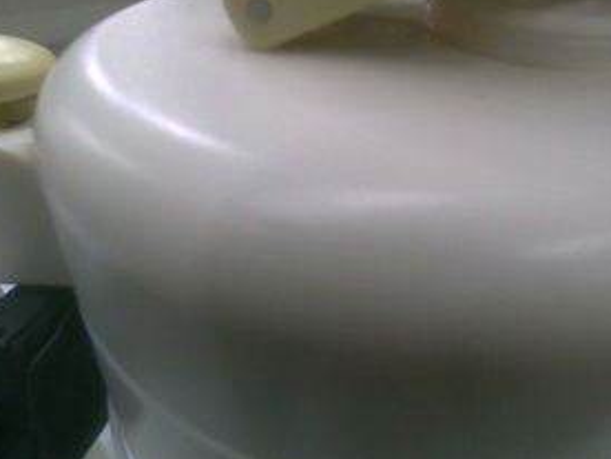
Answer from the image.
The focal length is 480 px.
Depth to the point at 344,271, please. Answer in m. Approximately 0.038m.
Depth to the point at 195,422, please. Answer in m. Approximately 0.050m.
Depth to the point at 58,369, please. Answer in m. Approximately 0.058m.
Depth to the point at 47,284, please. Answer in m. Approximately 0.061m.
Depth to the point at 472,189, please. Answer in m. Approximately 0.039m.
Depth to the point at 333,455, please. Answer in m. Approximately 0.046m.
